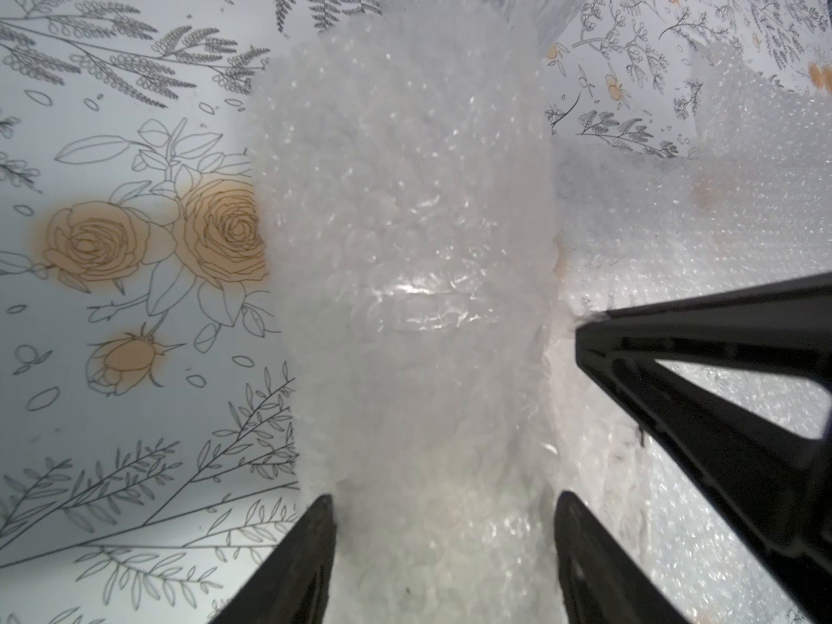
Where does the bubble wrap sheet at column 780, row 206 lie vertically with respect to the gripper's line of approach, according to the wrist camera?
A) down: 29 millimetres B) up: 29 millimetres
Answer: B)
How far should the end effector advance along its axis to be level with the bubble wrap sheet at column 780, row 206?
A) 962 millimetres B) 230 millimetres C) 1965 millimetres D) 470 millimetres
Answer: B)
Whether the bubble wrap sheet at column 780, row 206 is to the gripper's right.
A) Yes B) No
Answer: A)
